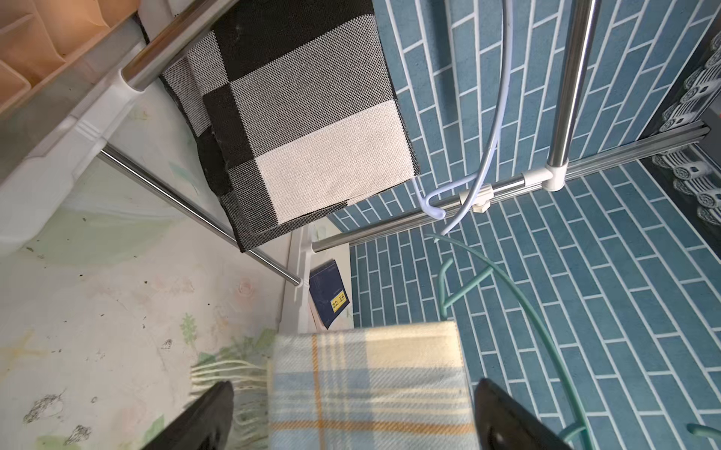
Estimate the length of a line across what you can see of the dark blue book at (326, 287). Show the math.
True size ≈ 13.2 cm
Edges: (319, 266), (337, 316)
Size in the image = √((337 − 319)² + (316 − 266)²) = 53 px
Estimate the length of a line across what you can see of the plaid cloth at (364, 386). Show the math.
True size ≈ 19.1 cm
Edges: (270, 387), (468, 385)
Size in the image = √((468 − 270)² + (387 − 385)²) = 198 px
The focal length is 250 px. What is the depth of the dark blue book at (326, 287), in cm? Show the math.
Depth = focal length × true size / size in the image = 250 × 13.2 / 53 = 62.3 cm
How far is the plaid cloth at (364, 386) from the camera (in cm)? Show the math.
Depth = focal length × true size / size in the image = 250 × 19.1 / 198 = 24.1 cm
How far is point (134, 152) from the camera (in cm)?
31.8
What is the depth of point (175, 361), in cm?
30.3
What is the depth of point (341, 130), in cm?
25.3
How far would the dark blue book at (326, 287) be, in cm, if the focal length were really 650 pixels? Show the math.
Depth = focal length × true size / size in the image = 650 × 13.2 / 53 = 161.9 cm
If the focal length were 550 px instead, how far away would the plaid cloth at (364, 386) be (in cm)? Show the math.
Depth = focal length × true size / size in the image = 550 × 19.1 / 198 = 53.1 cm
